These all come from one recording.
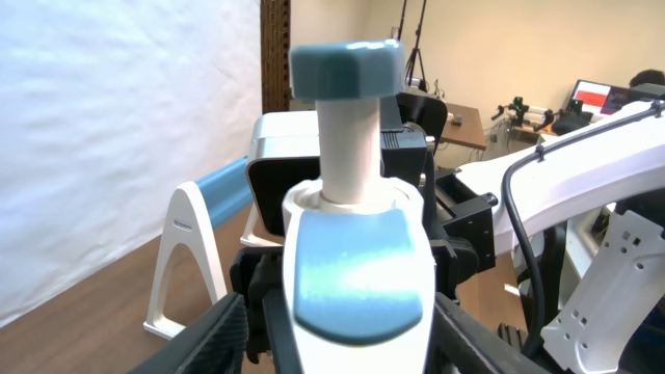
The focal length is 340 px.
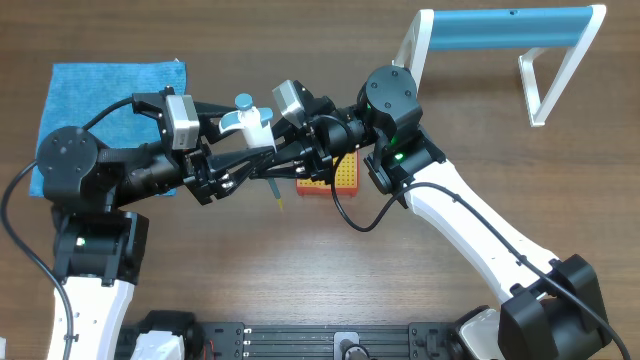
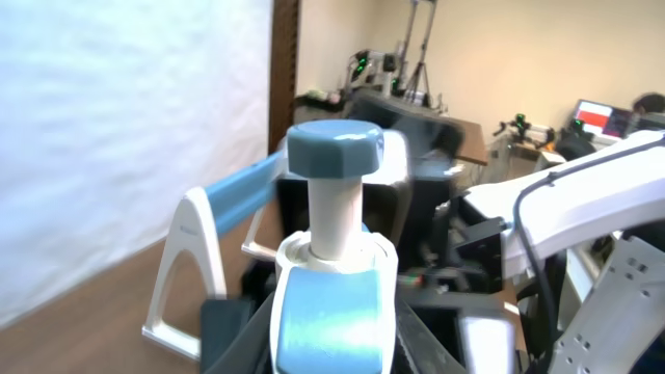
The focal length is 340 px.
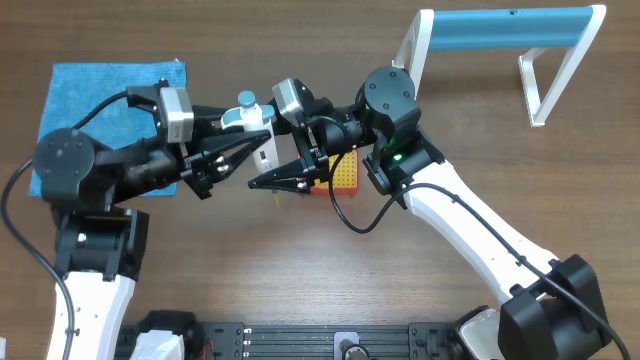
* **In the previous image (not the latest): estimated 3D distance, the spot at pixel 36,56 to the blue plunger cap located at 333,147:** 610 millimetres
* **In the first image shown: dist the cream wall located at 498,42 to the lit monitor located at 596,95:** 949 millimetres
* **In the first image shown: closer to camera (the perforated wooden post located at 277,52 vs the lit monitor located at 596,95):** the perforated wooden post
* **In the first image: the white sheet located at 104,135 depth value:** 609 millimetres
